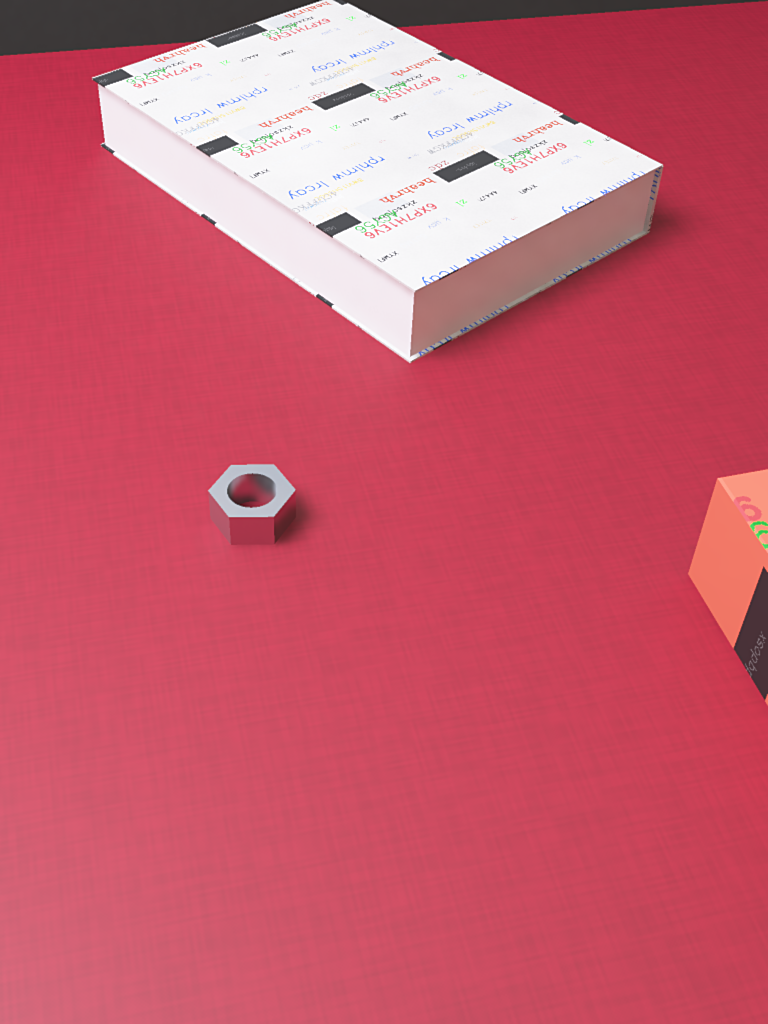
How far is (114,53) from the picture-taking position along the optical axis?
0.691 metres

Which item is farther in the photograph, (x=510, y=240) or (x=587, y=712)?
(x=510, y=240)

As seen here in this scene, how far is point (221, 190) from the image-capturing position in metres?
0.560

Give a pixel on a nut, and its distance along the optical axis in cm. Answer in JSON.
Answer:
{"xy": [251, 489], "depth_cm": 44.7}

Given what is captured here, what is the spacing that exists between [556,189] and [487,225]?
0.141 ft

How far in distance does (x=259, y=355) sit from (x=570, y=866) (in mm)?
245

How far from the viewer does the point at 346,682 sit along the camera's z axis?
396 mm

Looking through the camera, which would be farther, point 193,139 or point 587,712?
point 193,139

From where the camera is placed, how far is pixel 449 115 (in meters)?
0.584

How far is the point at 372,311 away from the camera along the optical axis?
516 mm

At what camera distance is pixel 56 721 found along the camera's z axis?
1.252ft

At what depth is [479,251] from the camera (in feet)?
1.660

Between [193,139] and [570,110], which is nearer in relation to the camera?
[193,139]

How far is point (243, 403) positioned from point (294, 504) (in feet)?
0.217

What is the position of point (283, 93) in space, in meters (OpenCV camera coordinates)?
(-0.047, -0.194, 0.593)

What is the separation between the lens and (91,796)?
364 mm

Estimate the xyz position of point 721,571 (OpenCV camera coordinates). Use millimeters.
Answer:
(108, 19, 410)

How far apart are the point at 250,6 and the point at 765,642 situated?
25.18 inches
